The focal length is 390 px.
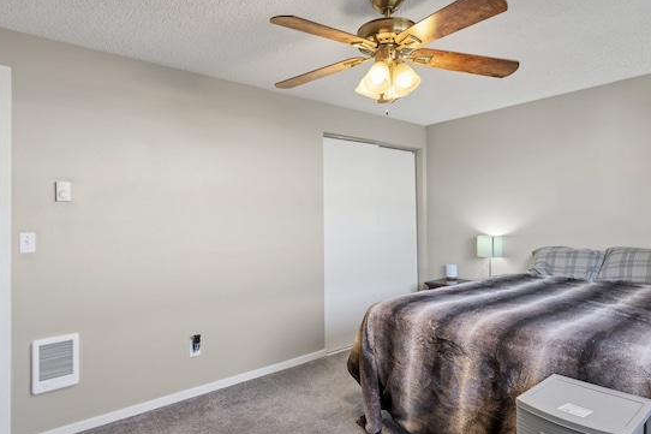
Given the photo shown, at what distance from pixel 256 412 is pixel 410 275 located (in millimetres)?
2655

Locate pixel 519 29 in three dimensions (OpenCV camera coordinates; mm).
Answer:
(1138, -1100, 2359)

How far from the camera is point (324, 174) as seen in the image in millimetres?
3788

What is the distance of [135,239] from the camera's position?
2615 millimetres

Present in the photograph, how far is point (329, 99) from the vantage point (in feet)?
12.0

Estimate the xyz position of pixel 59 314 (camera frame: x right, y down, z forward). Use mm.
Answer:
(-1634, 597, 2312)

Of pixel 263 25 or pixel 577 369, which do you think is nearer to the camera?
pixel 577 369

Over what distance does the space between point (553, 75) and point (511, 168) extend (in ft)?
3.69

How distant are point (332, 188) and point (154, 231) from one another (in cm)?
176

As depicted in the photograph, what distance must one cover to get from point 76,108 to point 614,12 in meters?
3.17

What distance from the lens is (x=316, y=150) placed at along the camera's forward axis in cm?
370

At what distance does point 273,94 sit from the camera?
11.1ft

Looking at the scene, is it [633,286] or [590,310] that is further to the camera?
[633,286]

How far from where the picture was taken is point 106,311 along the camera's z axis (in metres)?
2.48

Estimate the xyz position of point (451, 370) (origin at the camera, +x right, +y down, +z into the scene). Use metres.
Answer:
(0.64, 0.78, 1.97)

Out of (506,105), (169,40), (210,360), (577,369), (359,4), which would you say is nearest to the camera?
(577,369)

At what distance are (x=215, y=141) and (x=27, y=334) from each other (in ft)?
5.79

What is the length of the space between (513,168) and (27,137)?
4.10 metres

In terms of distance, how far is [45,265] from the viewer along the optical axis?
7.46 feet

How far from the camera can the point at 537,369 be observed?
1680 millimetres

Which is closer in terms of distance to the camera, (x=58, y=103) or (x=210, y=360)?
(x=58, y=103)

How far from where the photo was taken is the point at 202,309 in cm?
291

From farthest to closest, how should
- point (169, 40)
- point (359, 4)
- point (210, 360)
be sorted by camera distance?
point (210, 360), point (169, 40), point (359, 4)
